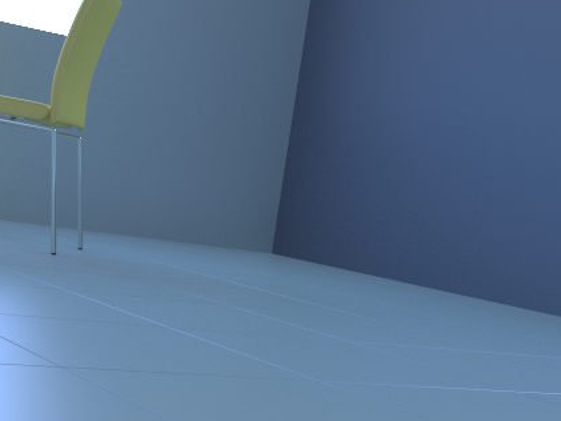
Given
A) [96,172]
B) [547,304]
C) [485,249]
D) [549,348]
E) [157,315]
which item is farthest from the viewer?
[96,172]

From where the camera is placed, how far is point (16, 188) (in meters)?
4.31

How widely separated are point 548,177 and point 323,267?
1045 mm

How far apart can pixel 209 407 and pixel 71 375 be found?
163mm

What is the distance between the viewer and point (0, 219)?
4.29 m

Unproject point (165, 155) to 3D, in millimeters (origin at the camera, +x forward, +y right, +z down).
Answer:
(4649, -453, -219)

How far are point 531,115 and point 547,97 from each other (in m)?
0.08

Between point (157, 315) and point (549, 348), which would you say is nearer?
point (157, 315)

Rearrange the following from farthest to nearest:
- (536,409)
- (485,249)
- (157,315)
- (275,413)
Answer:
(485,249) > (157,315) > (536,409) > (275,413)

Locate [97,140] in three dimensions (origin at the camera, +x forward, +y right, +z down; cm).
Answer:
(448, -70, -27)

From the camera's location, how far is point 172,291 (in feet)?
8.05

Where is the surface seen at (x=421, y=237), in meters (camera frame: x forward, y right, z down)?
(4.23, 0.50, 0.10)

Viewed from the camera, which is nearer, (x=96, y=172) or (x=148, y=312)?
(x=148, y=312)

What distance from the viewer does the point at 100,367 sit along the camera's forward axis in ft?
4.39

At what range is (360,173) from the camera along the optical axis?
4.56 metres

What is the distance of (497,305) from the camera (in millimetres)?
3741

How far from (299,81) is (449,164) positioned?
1.03 metres

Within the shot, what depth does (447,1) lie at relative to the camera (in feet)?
14.0

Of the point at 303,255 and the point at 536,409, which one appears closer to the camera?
the point at 536,409

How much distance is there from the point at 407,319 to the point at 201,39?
2.30 meters

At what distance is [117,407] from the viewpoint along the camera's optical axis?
112cm

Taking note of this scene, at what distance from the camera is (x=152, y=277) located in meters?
2.72

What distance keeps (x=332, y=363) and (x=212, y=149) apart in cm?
312
